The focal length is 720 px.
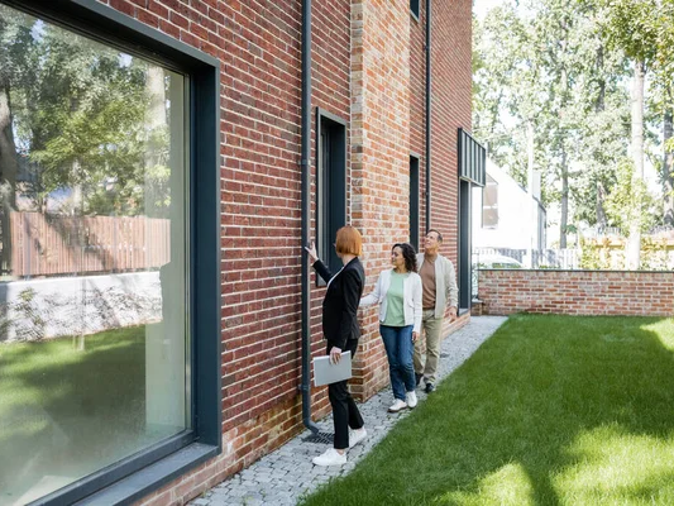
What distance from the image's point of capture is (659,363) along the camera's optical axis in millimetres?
9824

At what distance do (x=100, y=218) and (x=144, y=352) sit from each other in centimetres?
94

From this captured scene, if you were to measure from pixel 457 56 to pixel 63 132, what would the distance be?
11798 millimetres

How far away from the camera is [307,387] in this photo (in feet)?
20.9

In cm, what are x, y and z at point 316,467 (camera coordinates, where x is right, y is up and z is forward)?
(-16, -165, 553)

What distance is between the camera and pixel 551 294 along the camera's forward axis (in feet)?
54.3

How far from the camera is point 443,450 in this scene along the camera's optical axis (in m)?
5.83

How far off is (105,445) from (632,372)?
23.5ft

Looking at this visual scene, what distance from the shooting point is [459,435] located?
6283 mm

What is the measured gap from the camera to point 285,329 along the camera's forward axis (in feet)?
20.3

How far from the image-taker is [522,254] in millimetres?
32636

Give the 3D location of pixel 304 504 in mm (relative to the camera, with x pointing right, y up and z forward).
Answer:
(-213, -1625, 4658)

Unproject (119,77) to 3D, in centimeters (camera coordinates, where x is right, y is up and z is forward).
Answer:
(-132, 106, 436)

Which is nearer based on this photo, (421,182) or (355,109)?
(355,109)

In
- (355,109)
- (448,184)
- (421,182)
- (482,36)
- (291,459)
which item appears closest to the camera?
(291,459)

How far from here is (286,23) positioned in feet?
20.2

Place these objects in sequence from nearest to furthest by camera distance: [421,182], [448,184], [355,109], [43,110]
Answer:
1. [43,110]
2. [355,109]
3. [421,182]
4. [448,184]

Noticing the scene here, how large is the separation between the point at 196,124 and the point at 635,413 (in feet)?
16.5

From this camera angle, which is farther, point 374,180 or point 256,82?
point 374,180

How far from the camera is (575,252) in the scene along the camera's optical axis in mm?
24778

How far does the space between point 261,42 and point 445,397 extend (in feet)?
14.0

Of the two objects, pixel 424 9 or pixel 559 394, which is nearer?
pixel 559 394

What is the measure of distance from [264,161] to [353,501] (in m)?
2.69
